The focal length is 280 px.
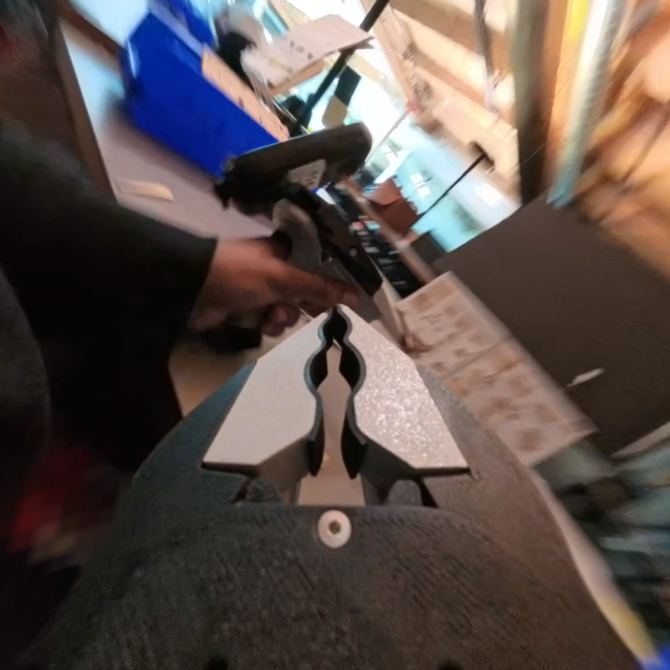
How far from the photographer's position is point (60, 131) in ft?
1.11

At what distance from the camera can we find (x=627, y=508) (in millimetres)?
3366

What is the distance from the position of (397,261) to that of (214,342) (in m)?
2.02

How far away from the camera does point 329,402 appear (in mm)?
273

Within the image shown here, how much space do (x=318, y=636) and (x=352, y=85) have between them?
3.13 meters

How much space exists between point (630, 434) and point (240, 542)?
0.63 m

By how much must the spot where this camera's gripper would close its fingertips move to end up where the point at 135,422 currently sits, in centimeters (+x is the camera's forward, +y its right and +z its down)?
(1.1, -11.6, 6.5)

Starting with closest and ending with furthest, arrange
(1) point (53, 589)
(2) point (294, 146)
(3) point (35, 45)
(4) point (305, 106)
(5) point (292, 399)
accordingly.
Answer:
(5) point (292, 399) → (1) point (53, 589) → (2) point (294, 146) → (3) point (35, 45) → (4) point (305, 106)

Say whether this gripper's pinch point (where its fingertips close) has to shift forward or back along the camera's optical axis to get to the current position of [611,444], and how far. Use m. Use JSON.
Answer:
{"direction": "forward", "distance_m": 0.288}

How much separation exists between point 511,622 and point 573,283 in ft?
2.15

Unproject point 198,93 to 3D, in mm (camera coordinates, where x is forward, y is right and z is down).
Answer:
(348, -169, -298)

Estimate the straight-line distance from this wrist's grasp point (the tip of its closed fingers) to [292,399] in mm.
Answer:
80

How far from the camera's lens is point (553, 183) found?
4119mm

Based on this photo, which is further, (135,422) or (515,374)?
(515,374)

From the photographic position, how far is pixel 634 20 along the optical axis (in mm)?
2402

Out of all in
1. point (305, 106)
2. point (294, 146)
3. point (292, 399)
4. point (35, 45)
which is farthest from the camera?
point (305, 106)

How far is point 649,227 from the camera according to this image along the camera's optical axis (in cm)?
403.5

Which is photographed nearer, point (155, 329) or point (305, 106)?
point (155, 329)

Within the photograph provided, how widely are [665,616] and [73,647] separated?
5.75m

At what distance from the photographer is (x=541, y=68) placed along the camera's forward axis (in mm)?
2751

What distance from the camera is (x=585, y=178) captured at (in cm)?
447.5

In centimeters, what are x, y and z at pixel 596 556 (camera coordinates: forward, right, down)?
(67.4, 62.6, 53.1)

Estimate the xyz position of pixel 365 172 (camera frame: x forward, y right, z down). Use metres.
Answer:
(3.452, 0.375, -1.995)

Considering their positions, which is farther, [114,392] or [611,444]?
[611,444]

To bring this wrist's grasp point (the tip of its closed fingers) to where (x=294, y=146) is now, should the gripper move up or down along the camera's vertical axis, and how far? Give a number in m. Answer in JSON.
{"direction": "up", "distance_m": 0.129}

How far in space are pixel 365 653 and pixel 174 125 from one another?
50.5cm

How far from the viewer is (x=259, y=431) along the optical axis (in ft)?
0.24
